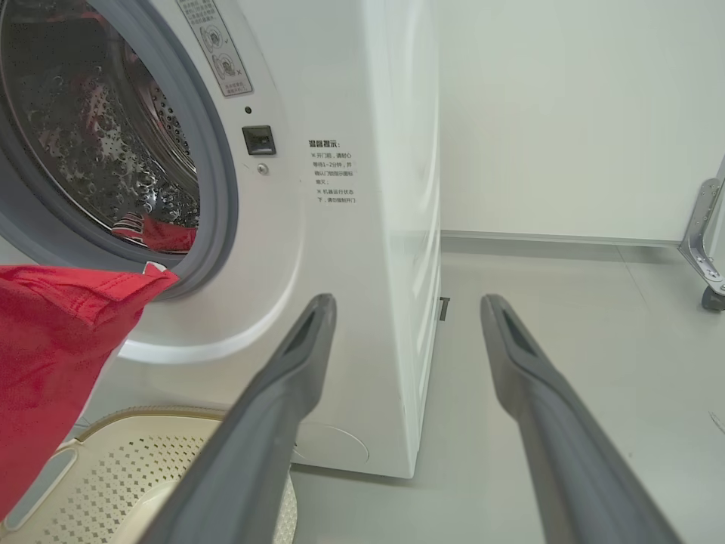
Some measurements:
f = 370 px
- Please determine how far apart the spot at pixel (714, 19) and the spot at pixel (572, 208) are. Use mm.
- 402 millimeters
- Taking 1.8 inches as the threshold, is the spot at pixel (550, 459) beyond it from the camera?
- yes
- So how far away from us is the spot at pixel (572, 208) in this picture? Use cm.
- 84 centimeters
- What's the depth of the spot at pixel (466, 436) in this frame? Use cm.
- 55 centimeters
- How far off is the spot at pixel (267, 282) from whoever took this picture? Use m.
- 0.36 meters
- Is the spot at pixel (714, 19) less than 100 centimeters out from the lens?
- yes
